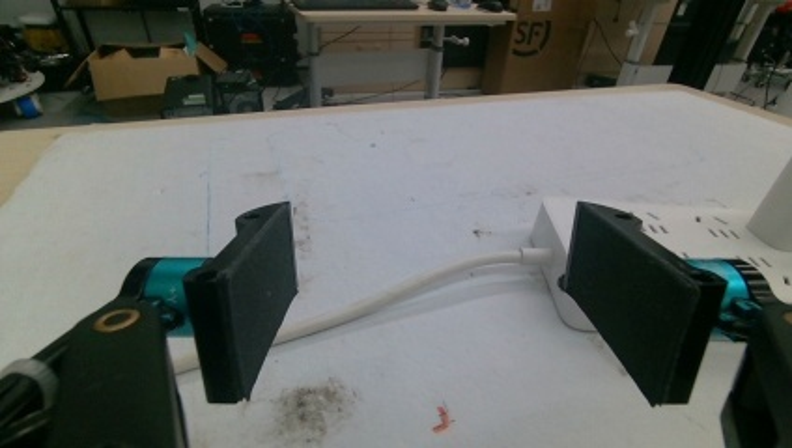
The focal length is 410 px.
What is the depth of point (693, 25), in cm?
125.8
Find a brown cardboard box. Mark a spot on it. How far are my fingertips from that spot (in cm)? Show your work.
Where the fingertips would meet: at (432, 231), depth ≈ 11.2 cm
Brown cardboard box: at (535, 51), depth ≈ 255.1 cm
Ahead = object depth − fingertip depth = 255.1 − 11.2 = 243.9 cm
Right of the fingertips ≈ 86.5 cm
Down from the fingertips ≈ -109.5 cm
Distance = √(ahead² + right² + down²) = √(243.9² + 86.5² + (-109.5)²) = 281.0 cm
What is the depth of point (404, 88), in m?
2.375
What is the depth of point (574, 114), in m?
0.489
